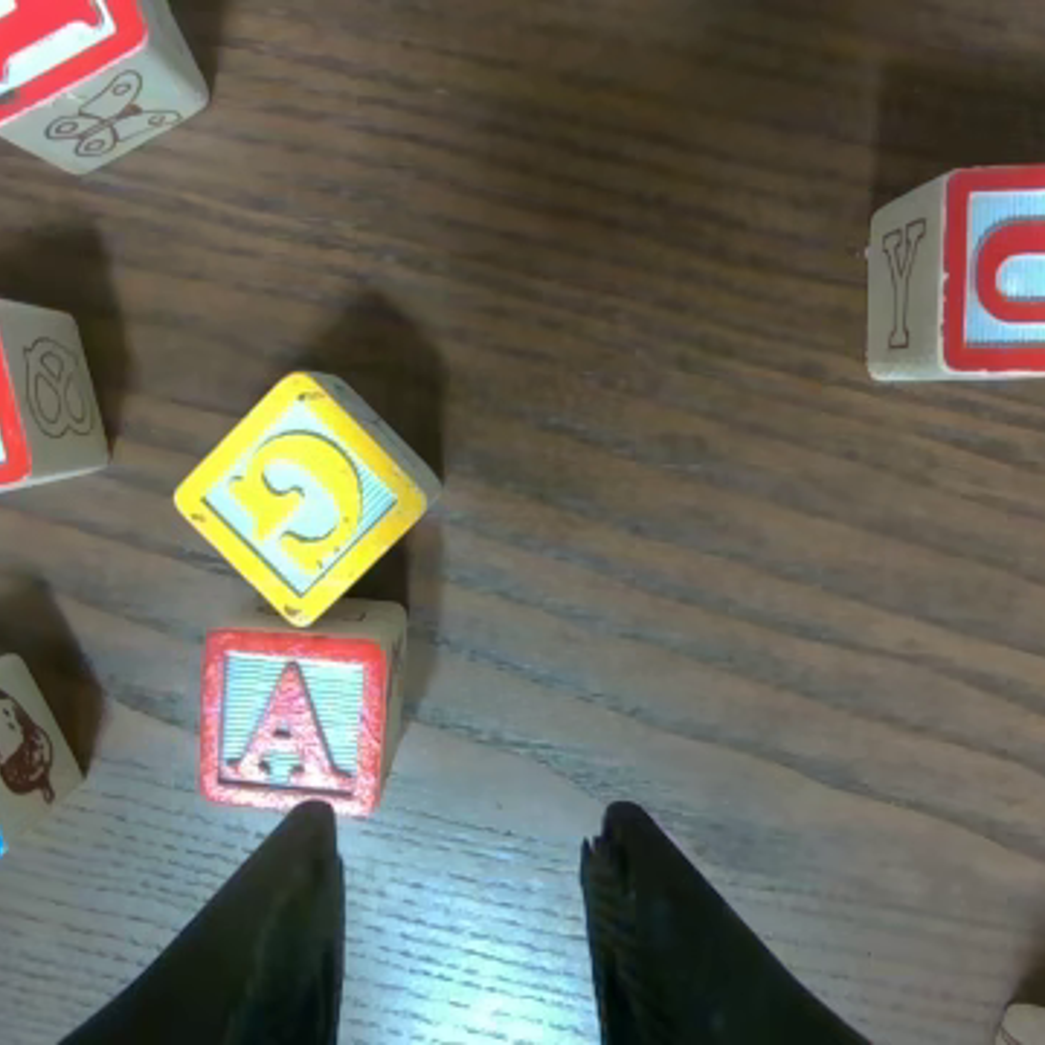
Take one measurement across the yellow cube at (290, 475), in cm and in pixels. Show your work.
Physical size ≈ 3.0 cm
Endpoints: (240, 425), (376, 560)
Size in the image = √((376 - 240)² + (560 - 425)²) = 192 px
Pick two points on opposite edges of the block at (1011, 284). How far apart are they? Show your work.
Physical size ≈ 3.0 cm
Endpoints: (1011, 166), (1011, 375)
Size in the image = 375 - 166 = 209 px
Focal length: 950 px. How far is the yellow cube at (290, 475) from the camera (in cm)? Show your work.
Distance = focal length · physical size / size in the image = 950 · 3.0 / 192 = 14.8 cm
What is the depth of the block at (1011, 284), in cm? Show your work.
Distance = focal length · physical size / size in the image = 950 · 3.0 / 209 = 13.6 cm
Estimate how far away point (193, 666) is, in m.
0.184
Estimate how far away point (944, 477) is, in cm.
17.1
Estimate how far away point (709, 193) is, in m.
0.168
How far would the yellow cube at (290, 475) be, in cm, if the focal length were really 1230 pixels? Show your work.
Distance = focal length · physical size / size in the image = 1230 · 3.0 / 192 = 19.2 cm
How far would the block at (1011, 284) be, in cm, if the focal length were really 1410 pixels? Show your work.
Distance = focal length · physical size / size in the image = 1410 · 3.0 / 209 = 20.2 cm
